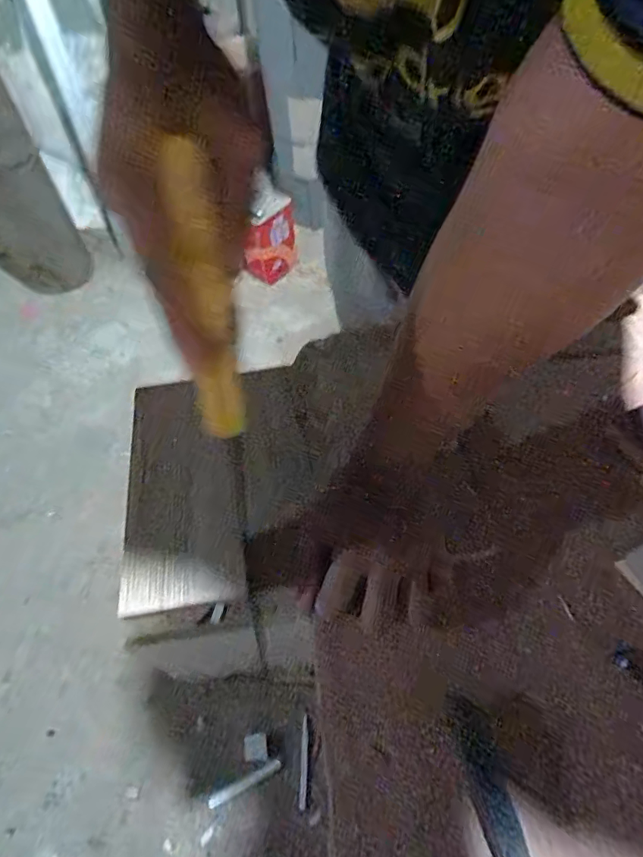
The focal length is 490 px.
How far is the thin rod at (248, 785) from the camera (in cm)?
92.5
